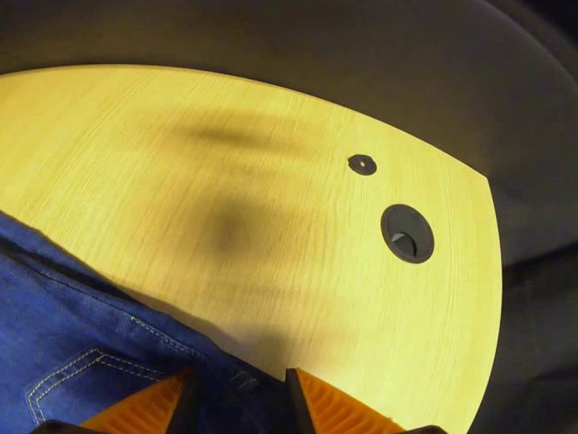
### For this image, determine the depth of the point at x=466, y=210. In centimetres, please.
Close to 26.3cm.

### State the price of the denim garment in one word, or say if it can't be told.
Unknown

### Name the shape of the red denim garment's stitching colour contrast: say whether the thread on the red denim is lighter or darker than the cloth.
Lighter, but the denim is blue.

### Depth estimate for the stitched back pocket located at x=77, y=380, please. In centimetres, please.
Close to 9.4cm.

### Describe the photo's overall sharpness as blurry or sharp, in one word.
Blurry

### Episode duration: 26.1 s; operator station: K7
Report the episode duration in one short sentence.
The episode duration is 26.1 s.

